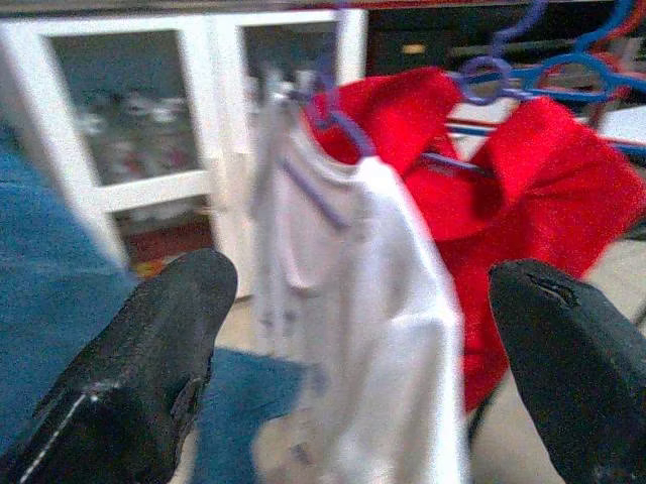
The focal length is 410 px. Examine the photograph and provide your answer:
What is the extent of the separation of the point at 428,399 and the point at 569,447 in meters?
0.148

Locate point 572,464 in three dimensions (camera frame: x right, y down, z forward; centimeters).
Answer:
(4.2, 3.9, 7.1)

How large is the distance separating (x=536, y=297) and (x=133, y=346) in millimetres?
75

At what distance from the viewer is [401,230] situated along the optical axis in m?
0.247

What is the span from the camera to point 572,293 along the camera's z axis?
0.249 ft

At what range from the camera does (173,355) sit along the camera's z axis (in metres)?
0.070

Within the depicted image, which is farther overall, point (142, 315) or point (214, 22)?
point (214, 22)

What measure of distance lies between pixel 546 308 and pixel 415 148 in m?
0.305

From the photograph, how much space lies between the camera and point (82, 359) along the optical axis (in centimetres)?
6.2

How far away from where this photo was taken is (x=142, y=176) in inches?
37.72

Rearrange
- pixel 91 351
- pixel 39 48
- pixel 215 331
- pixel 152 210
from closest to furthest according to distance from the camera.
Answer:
pixel 91 351
pixel 215 331
pixel 39 48
pixel 152 210

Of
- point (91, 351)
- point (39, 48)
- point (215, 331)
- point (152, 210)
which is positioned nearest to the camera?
point (91, 351)

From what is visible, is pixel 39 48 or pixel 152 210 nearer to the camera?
pixel 39 48

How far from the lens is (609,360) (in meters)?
0.063

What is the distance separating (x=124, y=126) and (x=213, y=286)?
3.106ft

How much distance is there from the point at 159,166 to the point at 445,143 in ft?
2.562

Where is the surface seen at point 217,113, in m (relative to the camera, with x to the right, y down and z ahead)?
(-0.248, -0.279, 0.904)

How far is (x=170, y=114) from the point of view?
2.979 ft

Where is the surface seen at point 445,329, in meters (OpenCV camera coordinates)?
(0.060, 0.047, 0.213)

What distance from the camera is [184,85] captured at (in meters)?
0.864

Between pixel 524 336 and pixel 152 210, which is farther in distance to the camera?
pixel 152 210

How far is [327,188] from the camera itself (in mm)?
356

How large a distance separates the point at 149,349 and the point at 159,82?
925mm
